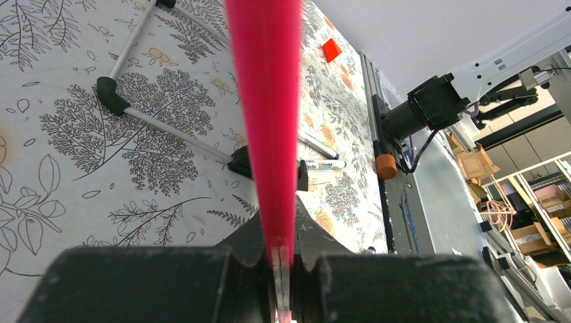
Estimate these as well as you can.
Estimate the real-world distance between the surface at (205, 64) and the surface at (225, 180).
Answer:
about 12 cm
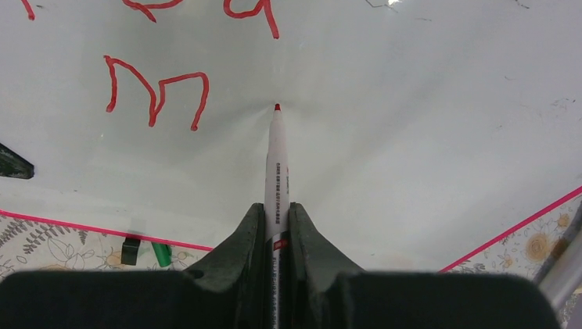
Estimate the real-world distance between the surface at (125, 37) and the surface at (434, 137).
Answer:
about 18 cm
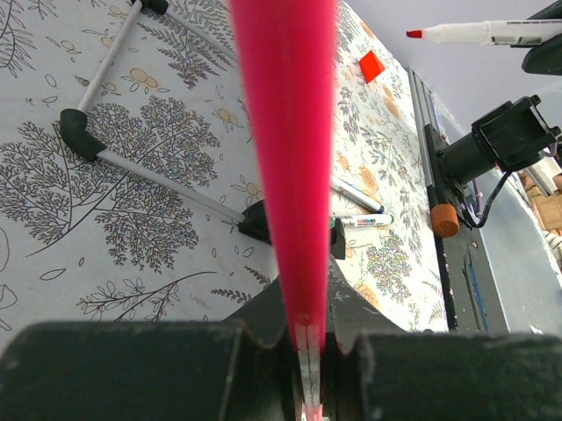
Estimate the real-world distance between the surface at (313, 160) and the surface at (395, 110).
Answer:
about 56 cm
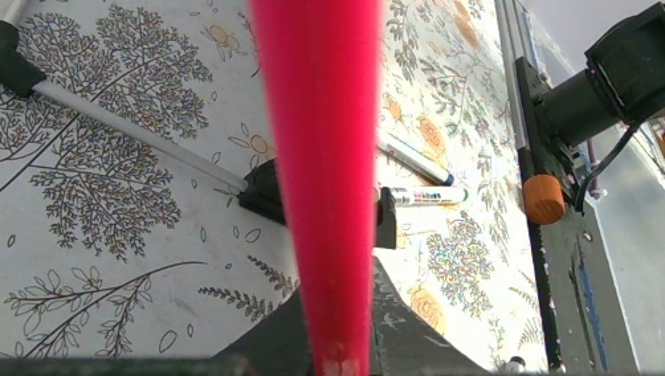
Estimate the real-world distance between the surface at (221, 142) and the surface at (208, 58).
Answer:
about 5 cm
